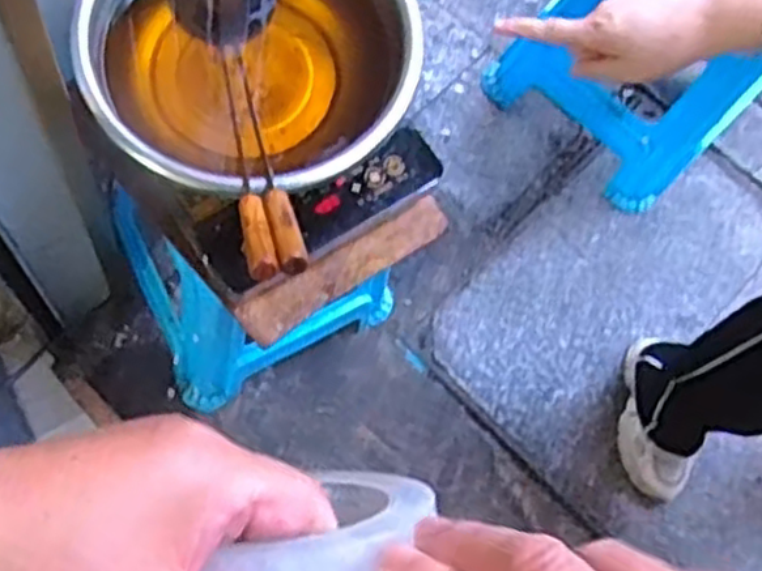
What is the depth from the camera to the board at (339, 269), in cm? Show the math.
Edge pixels: (243, 329), (438, 203)
Physical size across the view ≈ 26.6 cm
Size in pixels = √((438 − 243)² + (329 − 203)²) = 232 px
Focal length ≈ 890 px
Depth = focal length × physical size / size in pixels = 890 × 26.6 / 232 = 102.0 cm
